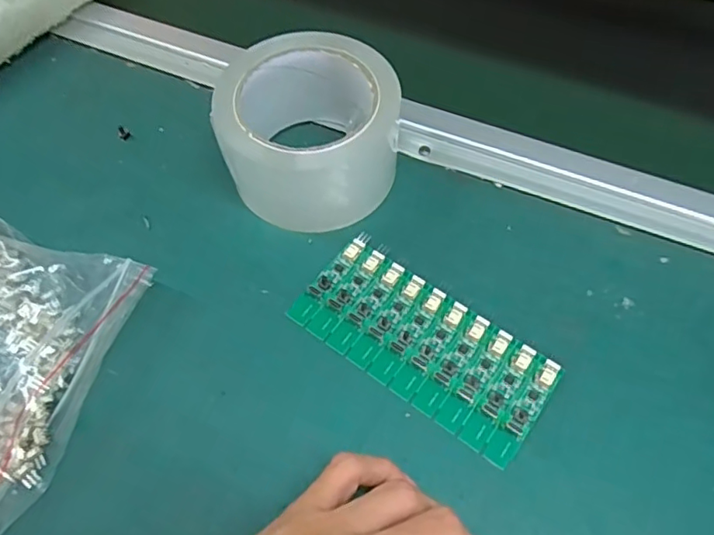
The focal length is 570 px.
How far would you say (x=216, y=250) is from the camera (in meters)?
0.34

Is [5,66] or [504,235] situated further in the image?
[5,66]

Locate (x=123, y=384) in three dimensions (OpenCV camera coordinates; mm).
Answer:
(-118, 60, 287)

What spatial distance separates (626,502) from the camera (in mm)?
263

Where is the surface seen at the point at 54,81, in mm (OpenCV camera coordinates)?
(-223, -137, 416)

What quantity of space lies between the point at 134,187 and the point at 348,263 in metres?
0.15

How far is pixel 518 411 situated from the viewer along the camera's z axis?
11.21 inches

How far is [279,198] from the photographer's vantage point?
1.088 ft

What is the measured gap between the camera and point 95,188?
361 mm

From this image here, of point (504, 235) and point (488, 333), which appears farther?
point (504, 235)

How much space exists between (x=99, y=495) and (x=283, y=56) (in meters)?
0.25

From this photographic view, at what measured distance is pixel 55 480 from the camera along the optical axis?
26.7cm

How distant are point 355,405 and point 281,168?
13.5 cm

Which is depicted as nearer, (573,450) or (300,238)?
(573,450)

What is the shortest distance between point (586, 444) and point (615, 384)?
3.7 centimetres

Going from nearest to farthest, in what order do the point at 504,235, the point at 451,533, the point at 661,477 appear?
the point at 451,533 → the point at 661,477 → the point at 504,235

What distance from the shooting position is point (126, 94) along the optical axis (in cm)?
40.5

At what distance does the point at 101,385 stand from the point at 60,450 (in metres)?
0.03

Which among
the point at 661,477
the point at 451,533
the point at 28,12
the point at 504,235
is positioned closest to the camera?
the point at 451,533

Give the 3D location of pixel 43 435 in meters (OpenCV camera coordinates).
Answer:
(-0.154, 0.083, 0.278)

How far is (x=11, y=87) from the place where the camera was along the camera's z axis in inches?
16.44

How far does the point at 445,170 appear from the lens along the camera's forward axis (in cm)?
37.1

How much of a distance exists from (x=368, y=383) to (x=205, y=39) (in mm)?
341
